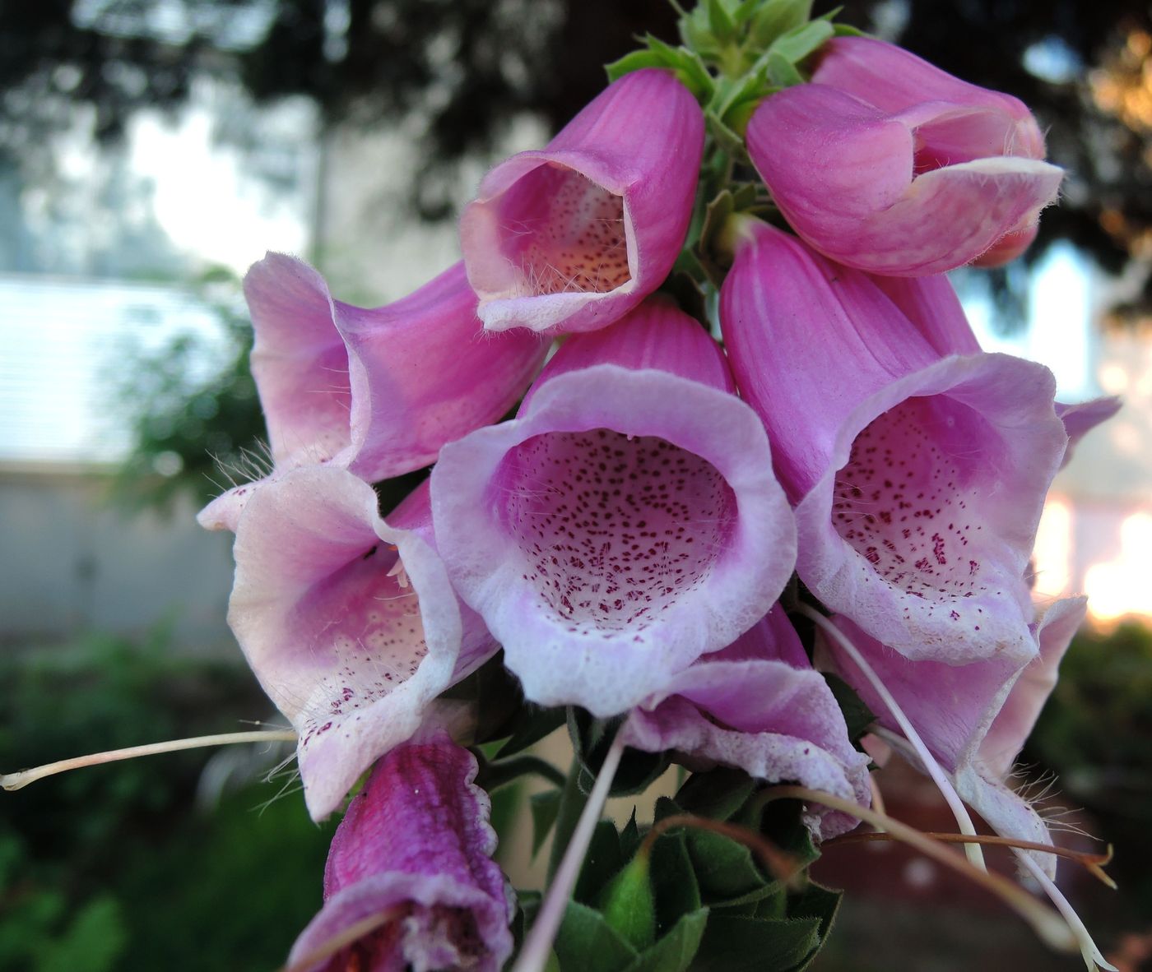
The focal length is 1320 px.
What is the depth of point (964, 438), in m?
0.110
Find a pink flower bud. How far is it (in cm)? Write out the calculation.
Position in the image: (902, 164)
Edge pixels: (750, 122), (1050, 203)
Size in pixels = sqrt((1050 - 750)^2 + (203 - 122)^2) = 311 px
Physical size: about 2.6 cm
Depth = focal length * physical size / size in pixels = 1320 * 2.6 / 311 = 11.0 cm
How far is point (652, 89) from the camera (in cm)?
12.0
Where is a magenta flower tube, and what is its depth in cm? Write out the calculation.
Position in the image: (894, 451)
Edge pixels: (756, 227), (1022, 659)
Size in pixels = sqrt((1022 - 756)^2 + (659 - 227)^2) = 507 px
Physical size: about 4.2 cm
Depth = focal length * physical size / size in pixels = 1320 * 4.2 / 507 = 10.9 cm
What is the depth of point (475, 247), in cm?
11.3
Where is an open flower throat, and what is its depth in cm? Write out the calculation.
Position in the image: (614, 523)
Edge pixels: (504, 502), (722, 546)
Size in pixels = sqrt((722 - 504)^2 + (546 - 502)^2) = 222 px
Physical size: about 1.9 cm
Depth = focal length * physical size / size in pixels = 1320 * 1.9 / 222 = 11.3 cm
